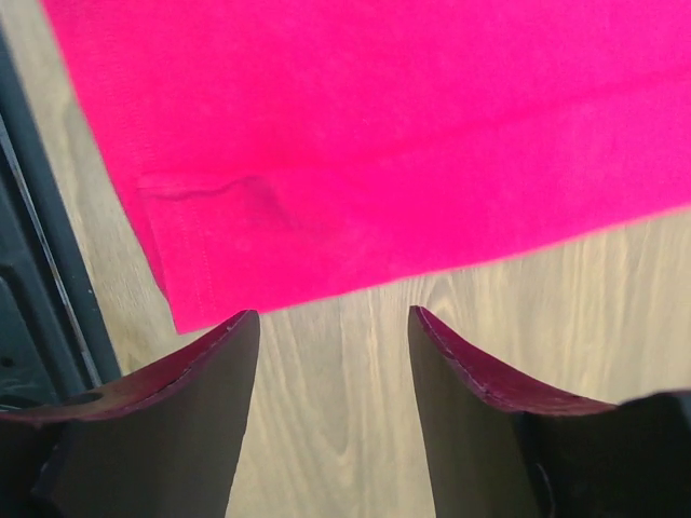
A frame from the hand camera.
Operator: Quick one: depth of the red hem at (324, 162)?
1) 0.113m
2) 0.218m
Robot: 2
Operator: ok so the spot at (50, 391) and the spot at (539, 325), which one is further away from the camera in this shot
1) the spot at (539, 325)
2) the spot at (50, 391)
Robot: 1
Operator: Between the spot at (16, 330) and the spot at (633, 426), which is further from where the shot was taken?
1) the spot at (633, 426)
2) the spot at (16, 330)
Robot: 2
